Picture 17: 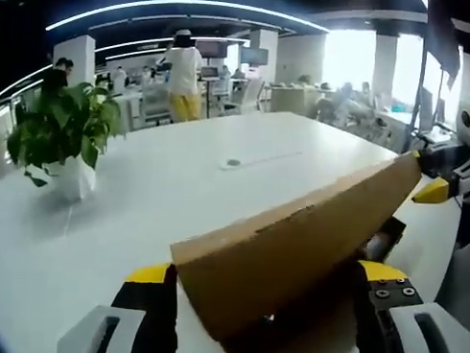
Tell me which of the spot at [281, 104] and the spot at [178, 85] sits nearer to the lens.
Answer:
I'd say the spot at [178, 85].
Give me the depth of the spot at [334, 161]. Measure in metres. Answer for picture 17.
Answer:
It's 0.62 m away.
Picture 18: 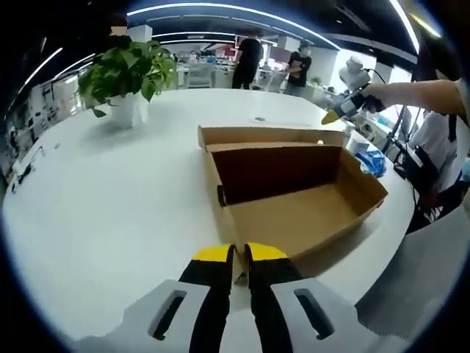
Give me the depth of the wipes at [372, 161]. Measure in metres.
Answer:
Estimated at 0.38 m.
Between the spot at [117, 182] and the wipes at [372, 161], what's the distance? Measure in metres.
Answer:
About 0.71 m, straight-line.
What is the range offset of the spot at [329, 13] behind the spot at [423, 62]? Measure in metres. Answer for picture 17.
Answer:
Roughly 2.63 m farther from the camera.
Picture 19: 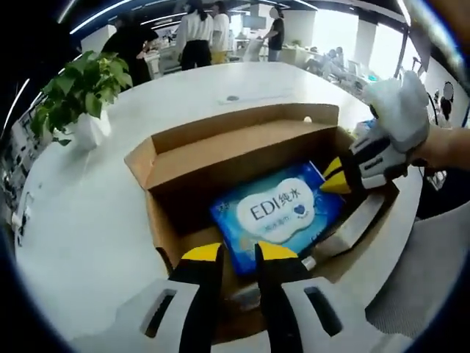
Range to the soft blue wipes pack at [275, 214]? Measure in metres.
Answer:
Maybe 0.18 m.
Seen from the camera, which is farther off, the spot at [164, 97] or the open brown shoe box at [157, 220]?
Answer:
The spot at [164, 97], it's more distant.
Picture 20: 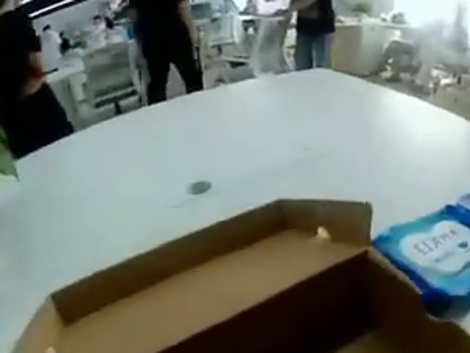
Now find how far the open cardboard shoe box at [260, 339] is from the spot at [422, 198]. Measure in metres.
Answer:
Best guess: 0.35 m.
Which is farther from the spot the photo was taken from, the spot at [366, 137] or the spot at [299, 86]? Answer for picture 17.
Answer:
Looks like the spot at [299, 86].
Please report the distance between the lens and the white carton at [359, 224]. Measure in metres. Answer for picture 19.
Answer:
That's 0.14 m.
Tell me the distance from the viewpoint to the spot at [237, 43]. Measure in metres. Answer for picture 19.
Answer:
The depth is 3.13 m.
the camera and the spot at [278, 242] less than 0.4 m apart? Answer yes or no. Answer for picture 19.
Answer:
yes
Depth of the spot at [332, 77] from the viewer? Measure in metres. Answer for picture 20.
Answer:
The depth is 1.08 m.
